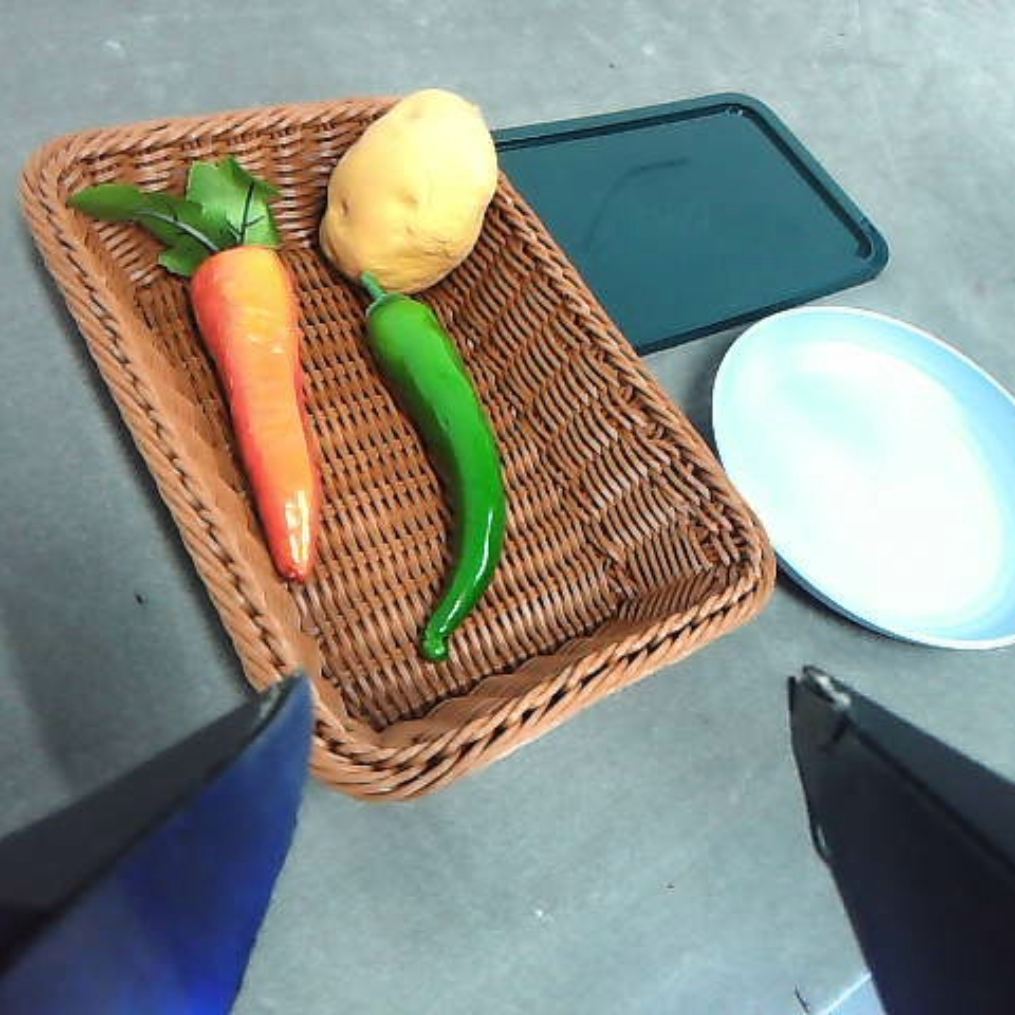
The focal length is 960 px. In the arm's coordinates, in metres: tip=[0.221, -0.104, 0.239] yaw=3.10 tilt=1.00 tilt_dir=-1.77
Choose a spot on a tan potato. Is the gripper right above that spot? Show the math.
Tan potato: at (413, 191)
Where the gripper would land: below the picture
Offset right in the picture: about -0.026 m
Offset up in the picture: about 0.292 m
Picture right, in the arm's axes = (cos(yaw), sin(yaw)) = (cos(3.10), sin(3.10)) = (-0.999, 0.042)
Picture up, in the arm's axes = (-sin(yaw), cos(yaw)) = (-0.042, -0.999)
Move = offset right * picture right + offset up * picture up = -0.026 * (-0.999, 0.042) + 0.292 * (-0.042, -0.999) = (0.014, -0.293) m
Target = tip + move = (0.221, -0.104) + (0.014, -0.293) = (0.235, -0.397) m
Length of the move = sqrt(0.014^2 + (-0.293)^2) = 0.293 m
Lined up (within 0.02 m)? 0.293 >= 0.02, so no
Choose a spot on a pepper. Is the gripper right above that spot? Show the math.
Pepper: at (440, 445)
Where the gripper would land: below the picture
Offset right in the picture: about -0.001 m
Offset up in the picture: about 0.199 m
Picture right, in the arm's axes = (cos(yaw), sin(yaw)) = (cos(3.10), sin(3.10)) = (-0.999, 0.042)
Picture up, in the arm's axes = (-sin(yaw), cos(yaw)) = (-0.042, -0.999)
Move = offset right * picture right + offset up * picture up = -0.001 * (-0.999, 0.042) + 0.199 * (-0.042, -0.999) = (-0.007, -0.199) m
Target = tip + move = (0.221, -0.104) + (-0.007, -0.199) = (0.214, -0.303) m
Length of the move = sqrt((-0.007)^2 + (-0.199)^2) = 0.199 m
Lined up (within 0.02 m)? 0.199 >= 0.02, so no
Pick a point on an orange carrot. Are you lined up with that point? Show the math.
Orange carrot: at (259, 396)
Where the gripper would land: below the picture
Offset right in the picture: about -0.072 m
Offset up in the picture: about 0.199 m
Picture right, in the arm's axes = (cos(yaw), sin(yaw)) = (cos(3.10), sin(3.10)) = (-0.999, 0.042)
Picture up, in the arm's axes = (-sin(yaw), cos(yaw)) = (-0.042, -0.999)
Move = offset right * picture right + offset up * picture up = -0.072 * (-0.999, 0.042) + 0.199 * (-0.042, -0.999) = (0.064, -0.202) m
Target = tip + move = (0.221, -0.104) + (0.064, -0.202) = (0.285, -0.306) m
Length of the move = sqrt(0.064^2 + (-0.202)^2) = 0.212 m
Lined up (within 0.02 m)? 0.212 >= 0.02, so no
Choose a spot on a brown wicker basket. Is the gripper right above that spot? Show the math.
Brown wicker basket: at (159, 436)
Where the gripper would land: below the picture
Offset right in the picture: about -0.098 m
Offset up in the picture: about 0.159 m
Picture right, in the arm's axes = (cos(yaw), sin(yaw)) = (cos(3.10), sin(3.10)) = (-0.999, 0.042)
Picture up, in the arm's axes = (-sin(yaw), cos(yaw)) = (-0.042, -0.999)
Move = offset right * picture right + offset up * picture up = -0.098 * (-0.999, 0.042) + 0.159 * (-0.042, -0.999) = (0.091, -0.163) m
Target = tip + move = (0.221, -0.104) + (0.091, -0.163) = (0.312, -0.267) m
Length of the move = sqrt(0.091^2 + (-0.163)^2) = 0.187 m
Lined up (within 0.02 m)? 0.187 >= 0.02, so no
